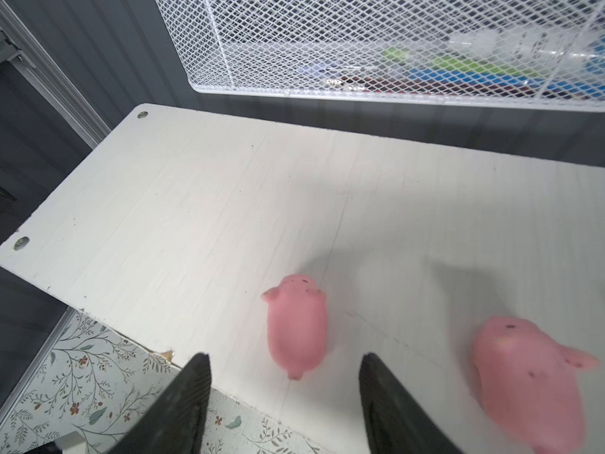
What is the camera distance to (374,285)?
0.502ft

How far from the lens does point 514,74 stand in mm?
218

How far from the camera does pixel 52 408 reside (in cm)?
44.6

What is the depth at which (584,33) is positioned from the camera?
0.631ft

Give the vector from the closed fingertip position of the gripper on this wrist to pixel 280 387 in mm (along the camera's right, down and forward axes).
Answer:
(-4, 29, 37)

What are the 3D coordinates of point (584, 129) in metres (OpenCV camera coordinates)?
(0.357, -0.116, 0.347)

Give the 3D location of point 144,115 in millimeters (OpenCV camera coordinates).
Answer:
(-176, -116, 269)

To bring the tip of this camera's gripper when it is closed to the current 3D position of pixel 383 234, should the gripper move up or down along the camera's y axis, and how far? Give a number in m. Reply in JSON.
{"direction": "up", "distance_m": 0.044}

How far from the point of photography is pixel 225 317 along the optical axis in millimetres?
152

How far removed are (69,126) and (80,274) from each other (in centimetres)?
56.8

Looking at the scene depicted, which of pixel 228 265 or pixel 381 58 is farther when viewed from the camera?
pixel 381 58

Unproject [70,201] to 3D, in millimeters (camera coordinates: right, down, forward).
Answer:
(-208, -22, 215)

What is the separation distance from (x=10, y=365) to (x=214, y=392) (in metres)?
0.464

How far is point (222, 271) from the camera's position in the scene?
6.57 inches

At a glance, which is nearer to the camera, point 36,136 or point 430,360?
point 430,360

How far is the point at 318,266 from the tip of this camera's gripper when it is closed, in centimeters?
7.4

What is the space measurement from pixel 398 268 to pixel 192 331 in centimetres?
12.8

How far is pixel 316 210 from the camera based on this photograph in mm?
184

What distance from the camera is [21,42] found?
41.5cm

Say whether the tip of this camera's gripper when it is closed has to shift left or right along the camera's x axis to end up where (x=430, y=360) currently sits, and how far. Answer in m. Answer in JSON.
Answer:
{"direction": "right", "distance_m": 0.071}

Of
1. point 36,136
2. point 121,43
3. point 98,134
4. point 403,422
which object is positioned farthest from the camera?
point 98,134

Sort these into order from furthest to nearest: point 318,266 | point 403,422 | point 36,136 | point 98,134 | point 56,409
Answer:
point 98,134 → point 36,136 → point 56,409 → point 318,266 → point 403,422

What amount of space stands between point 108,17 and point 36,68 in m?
0.223

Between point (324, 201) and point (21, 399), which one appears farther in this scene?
point (21, 399)

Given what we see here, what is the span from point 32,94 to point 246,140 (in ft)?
1.856

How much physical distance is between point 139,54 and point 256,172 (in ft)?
1.264

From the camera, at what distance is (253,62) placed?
252mm
